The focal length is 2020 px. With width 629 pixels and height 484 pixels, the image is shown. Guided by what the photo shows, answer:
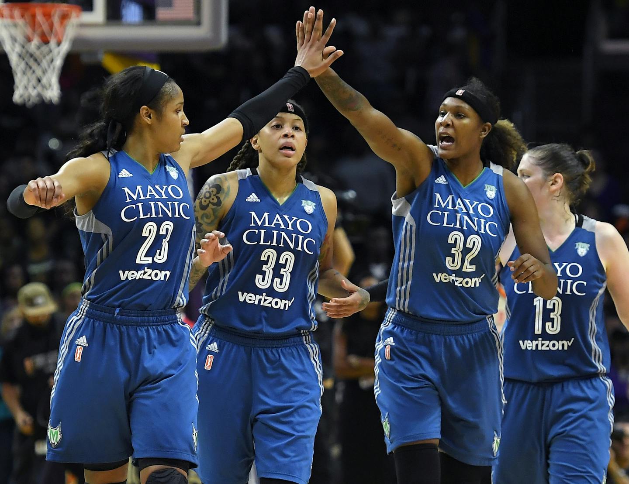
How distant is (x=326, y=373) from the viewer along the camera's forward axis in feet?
50.8

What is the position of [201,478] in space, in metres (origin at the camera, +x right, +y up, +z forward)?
(-0.58, -1.21, 10.37)

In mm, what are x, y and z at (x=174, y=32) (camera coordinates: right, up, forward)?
(-1085, 1630, 15734)

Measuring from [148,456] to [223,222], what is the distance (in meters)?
2.17

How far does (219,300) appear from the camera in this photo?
10.4 m

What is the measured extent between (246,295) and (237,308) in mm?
86

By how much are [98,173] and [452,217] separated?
222 centimetres

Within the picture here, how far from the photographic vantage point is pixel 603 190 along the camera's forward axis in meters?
27.0

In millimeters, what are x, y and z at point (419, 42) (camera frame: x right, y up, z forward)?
(1567, 2984, 30312)

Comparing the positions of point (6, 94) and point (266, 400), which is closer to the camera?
point (266, 400)

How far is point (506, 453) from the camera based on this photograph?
11.3 m

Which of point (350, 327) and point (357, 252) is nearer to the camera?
point (350, 327)

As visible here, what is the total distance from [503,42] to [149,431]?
25.3 m

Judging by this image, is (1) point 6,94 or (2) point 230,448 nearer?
(2) point 230,448

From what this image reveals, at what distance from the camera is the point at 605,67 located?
1265 inches

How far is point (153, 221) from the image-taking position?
29.4ft

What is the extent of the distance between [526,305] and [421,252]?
1152mm

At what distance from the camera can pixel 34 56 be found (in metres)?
15.8

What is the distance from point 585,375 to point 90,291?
327 cm

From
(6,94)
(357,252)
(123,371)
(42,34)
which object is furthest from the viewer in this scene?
(6,94)

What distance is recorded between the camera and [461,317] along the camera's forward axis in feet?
33.8

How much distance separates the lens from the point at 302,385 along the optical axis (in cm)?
1039

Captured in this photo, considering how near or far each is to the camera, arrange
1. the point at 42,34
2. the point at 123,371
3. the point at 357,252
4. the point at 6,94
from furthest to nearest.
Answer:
the point at 6,94 → the point at 357,252 → the point at 42,34 → the point at 123,371
